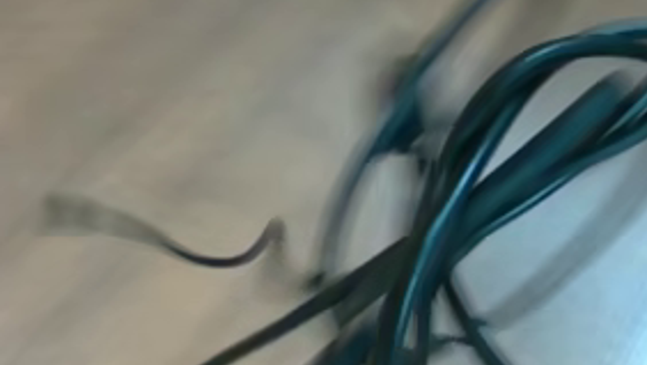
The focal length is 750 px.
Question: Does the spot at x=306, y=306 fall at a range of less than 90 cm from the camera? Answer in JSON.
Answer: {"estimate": true}

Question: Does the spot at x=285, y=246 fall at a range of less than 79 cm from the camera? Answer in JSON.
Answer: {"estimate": true}

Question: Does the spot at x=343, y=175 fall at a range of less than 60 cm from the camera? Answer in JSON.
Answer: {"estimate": true}

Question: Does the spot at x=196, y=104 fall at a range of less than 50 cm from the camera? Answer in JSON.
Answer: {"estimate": true}

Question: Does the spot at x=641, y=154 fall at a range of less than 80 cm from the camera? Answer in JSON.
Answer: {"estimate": true}

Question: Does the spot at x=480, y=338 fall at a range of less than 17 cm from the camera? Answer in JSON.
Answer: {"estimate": false}

